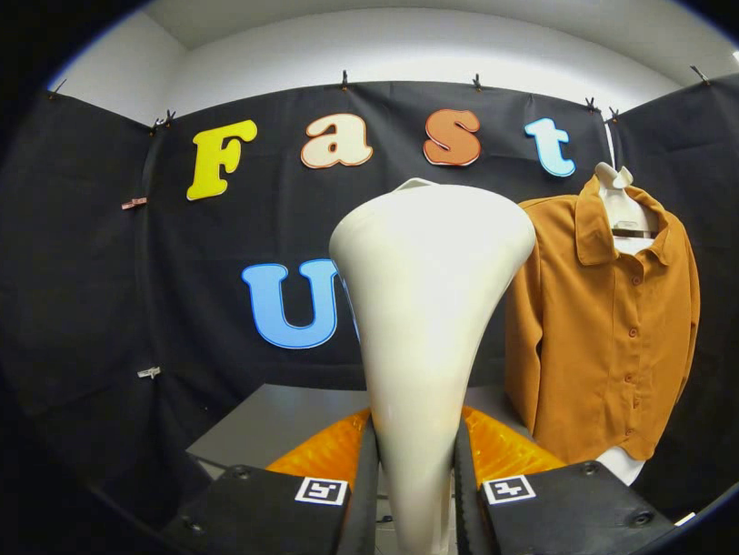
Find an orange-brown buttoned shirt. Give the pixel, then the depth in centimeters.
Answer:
(601, 322), 34.9 centimeters

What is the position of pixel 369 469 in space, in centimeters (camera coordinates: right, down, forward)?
(-0.3, 7.4, 8.0)

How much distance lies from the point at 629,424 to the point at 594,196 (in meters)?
0.470

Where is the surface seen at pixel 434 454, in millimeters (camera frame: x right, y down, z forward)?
(22, 80, 95)

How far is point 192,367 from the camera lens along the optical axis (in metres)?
0.963

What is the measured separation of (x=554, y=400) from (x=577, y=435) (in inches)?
4.21

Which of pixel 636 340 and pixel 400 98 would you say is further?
pixel 400 98

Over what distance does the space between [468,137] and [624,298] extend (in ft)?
2.541

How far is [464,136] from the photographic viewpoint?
851 mm

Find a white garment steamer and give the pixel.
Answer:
(424, 322)

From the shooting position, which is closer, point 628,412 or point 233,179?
point 628,412

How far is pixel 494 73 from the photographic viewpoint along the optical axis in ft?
2.781

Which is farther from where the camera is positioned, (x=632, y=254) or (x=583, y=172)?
(x=583, y=172)

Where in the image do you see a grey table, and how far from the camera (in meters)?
(265, 422), 0.468 meters

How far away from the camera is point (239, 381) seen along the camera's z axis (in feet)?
3.143

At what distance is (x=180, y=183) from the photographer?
0.901 m

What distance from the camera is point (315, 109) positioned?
869 millimetres

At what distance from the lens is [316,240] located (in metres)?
0.906

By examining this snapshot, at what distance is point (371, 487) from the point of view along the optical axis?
71 millimetres

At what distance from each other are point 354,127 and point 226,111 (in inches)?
21.11
